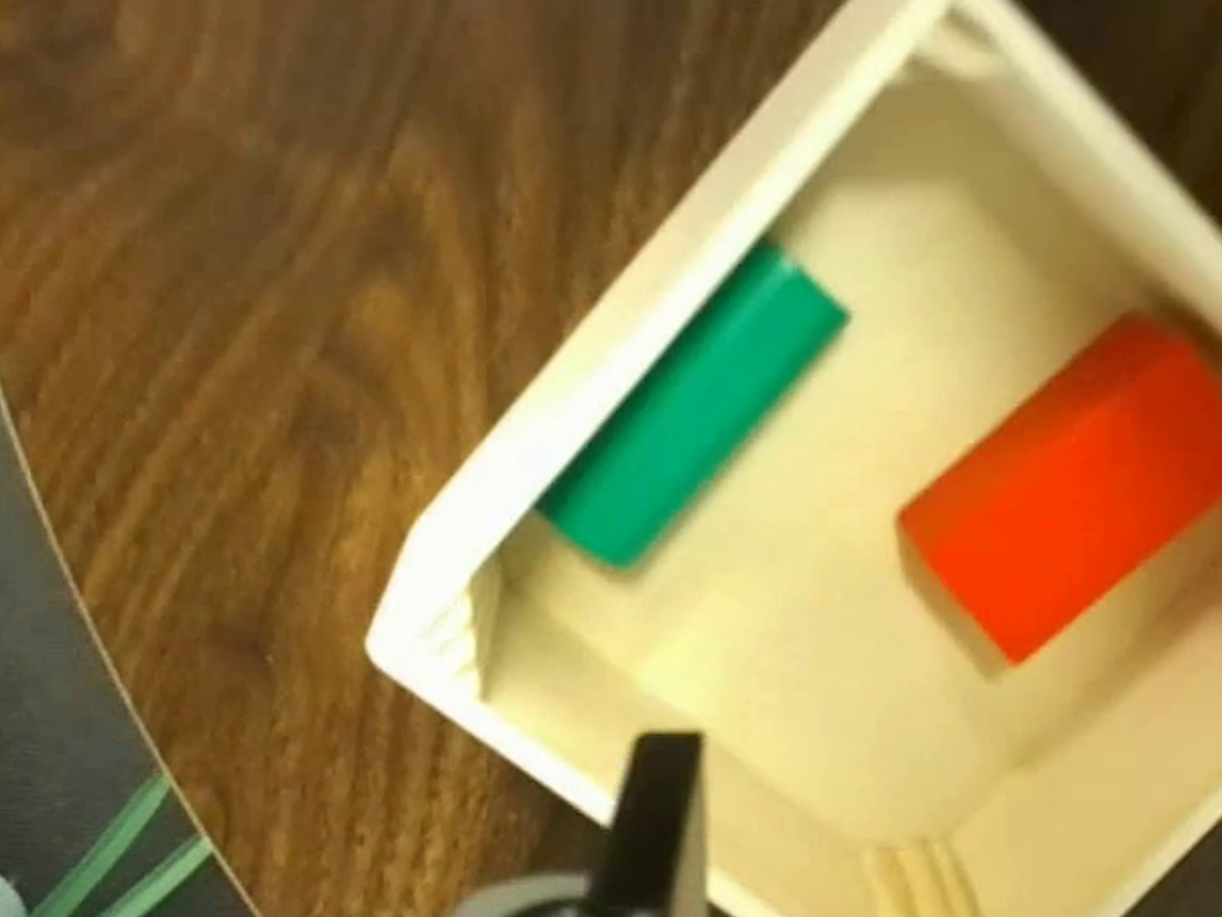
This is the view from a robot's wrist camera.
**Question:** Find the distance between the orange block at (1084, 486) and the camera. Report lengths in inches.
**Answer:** approximately 10.8 in

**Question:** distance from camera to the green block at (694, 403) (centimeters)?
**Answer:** approximately 25.2 cm

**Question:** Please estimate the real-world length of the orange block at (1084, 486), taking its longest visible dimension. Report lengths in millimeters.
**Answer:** approximately 63 mm

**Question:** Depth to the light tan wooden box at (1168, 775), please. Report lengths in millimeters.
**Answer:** approximately 273 mm

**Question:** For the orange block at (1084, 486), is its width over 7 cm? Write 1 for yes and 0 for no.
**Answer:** 0

